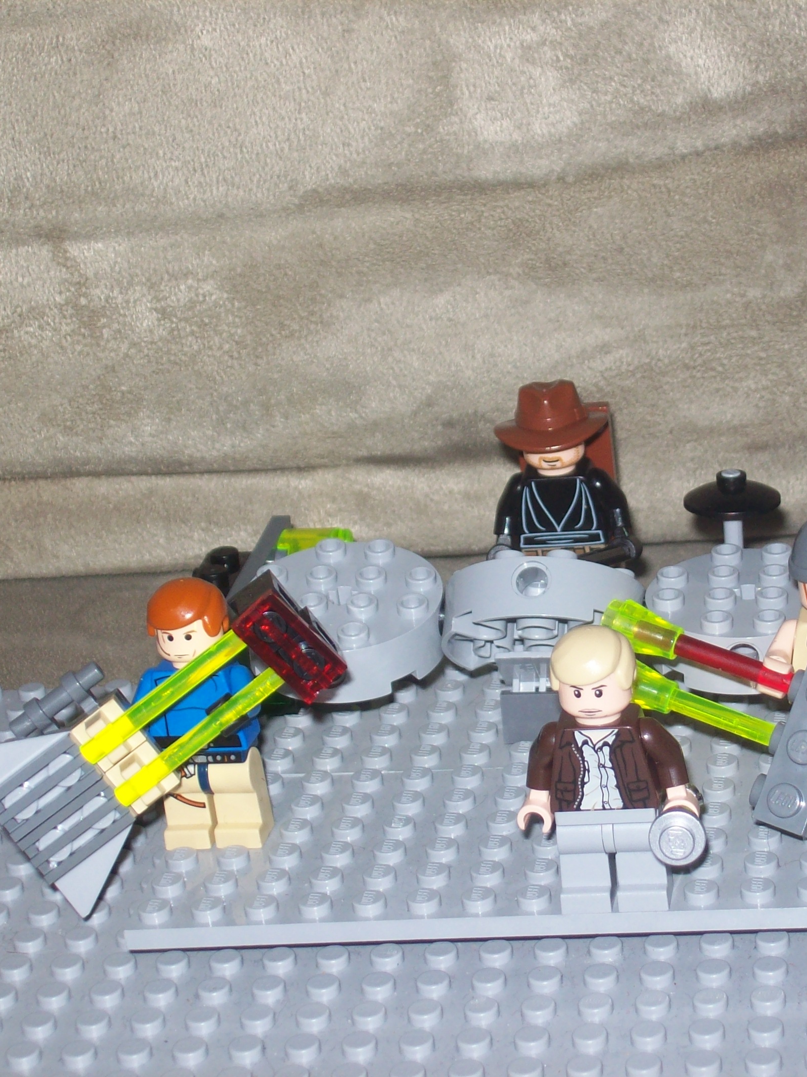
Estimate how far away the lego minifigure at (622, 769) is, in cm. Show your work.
Endpoints: (551, 658), (667, 906)
Physical size ≈ 3.8 cm
Apparent size = √((667 - 551)² + (906 - 658)²) = 274 px
Focal length ≈ 2900 px
Depth = focal length · physical size / apparent size = 2900 · 3.8 / 274 = 40.2 cm
